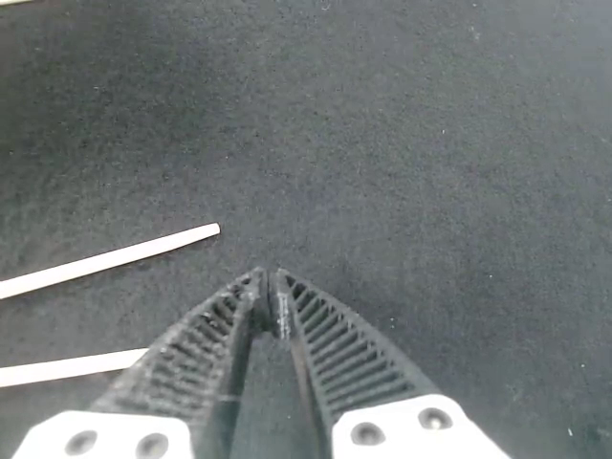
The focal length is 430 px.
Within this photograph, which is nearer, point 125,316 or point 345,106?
point 125,316

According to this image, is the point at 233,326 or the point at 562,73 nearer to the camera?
the point at 233,326

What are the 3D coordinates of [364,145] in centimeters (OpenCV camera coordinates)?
(3.2, -3.9, 21.7)

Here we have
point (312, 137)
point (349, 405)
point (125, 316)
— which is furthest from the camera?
point (312, 137)

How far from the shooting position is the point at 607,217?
0.231 m

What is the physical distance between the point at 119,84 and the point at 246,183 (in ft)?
0.248

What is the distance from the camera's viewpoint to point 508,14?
11.19 inches

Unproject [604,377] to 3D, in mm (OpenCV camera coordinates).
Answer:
(136, 68, 193)

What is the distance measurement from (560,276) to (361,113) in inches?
4.94

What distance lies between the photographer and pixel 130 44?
0.696ft

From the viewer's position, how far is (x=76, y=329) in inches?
6.18

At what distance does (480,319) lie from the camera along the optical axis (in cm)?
19.2

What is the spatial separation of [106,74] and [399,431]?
0.647 ft

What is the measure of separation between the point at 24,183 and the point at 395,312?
160 millimetres

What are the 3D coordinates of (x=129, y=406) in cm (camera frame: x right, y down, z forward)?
(-3.3, 3.5, 8.4)

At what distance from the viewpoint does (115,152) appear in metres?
0.188

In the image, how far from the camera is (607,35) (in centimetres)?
29.8

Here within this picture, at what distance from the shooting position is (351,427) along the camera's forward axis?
0.077 metres

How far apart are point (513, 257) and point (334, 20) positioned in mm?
161

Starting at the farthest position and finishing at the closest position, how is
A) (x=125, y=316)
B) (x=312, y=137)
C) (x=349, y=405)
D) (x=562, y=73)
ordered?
(x=562, y=73) → (x=312, y=137) → (x=125, y=316) → (x=349, y=405)

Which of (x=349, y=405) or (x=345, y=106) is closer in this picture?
(x=349, y=405)

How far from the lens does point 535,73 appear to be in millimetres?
266
